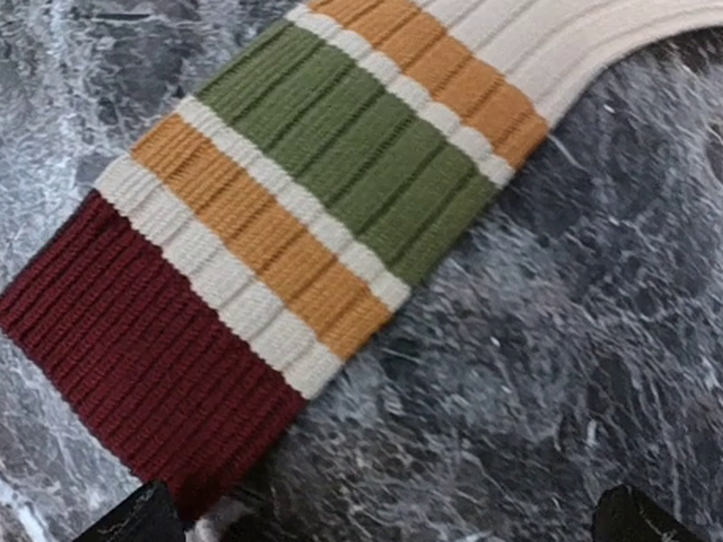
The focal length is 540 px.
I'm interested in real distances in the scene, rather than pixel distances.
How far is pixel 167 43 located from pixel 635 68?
13.4 cm

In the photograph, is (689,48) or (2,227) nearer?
(2,227)

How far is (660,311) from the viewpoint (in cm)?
12.8

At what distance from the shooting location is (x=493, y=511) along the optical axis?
11.7 cm

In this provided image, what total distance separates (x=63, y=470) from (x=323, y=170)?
9.6cm

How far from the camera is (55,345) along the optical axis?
0.112 meters

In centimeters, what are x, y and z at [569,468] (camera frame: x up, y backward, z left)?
(-4.9, -12.0, -5.0)

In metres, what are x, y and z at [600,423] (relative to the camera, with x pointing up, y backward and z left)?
(-0.039, -0.122, -0.059)

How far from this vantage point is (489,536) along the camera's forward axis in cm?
11.6

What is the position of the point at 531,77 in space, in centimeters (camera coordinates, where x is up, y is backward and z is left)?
(4.9, -12.8, -4.4)

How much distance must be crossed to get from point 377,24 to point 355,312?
0.072 m

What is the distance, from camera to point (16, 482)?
0.110 m

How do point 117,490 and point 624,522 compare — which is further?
point 117,490

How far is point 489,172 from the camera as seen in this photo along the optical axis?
12.3cm

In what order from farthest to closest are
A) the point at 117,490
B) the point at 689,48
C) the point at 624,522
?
the point at 689,48 → the point at 117,490 → the point at 624,522

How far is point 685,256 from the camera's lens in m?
0.130

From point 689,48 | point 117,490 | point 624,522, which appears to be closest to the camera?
point 624,522

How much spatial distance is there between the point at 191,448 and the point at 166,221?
0.050 metres

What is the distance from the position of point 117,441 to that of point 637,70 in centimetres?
17.1

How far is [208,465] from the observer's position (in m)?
0.110

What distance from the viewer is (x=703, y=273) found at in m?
0.130

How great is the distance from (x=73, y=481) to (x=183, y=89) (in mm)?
101

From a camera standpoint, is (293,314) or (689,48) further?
(689,48)
